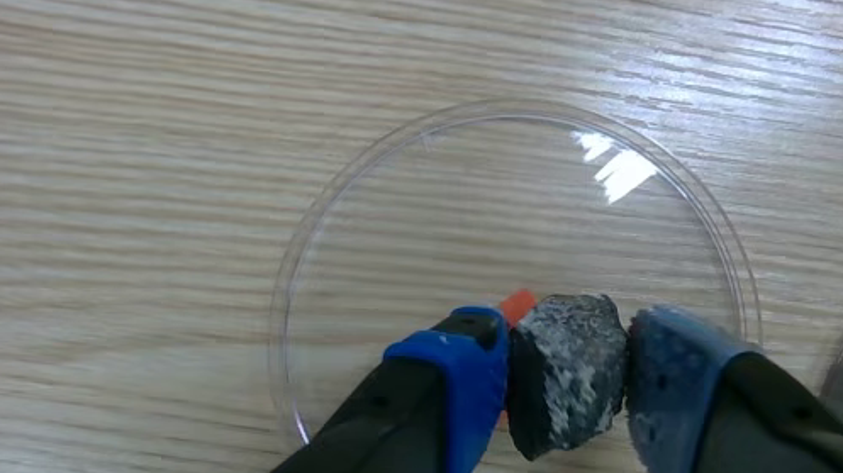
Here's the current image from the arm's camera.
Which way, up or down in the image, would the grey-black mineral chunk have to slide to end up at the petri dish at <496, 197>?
up
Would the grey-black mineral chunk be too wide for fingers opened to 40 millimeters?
No
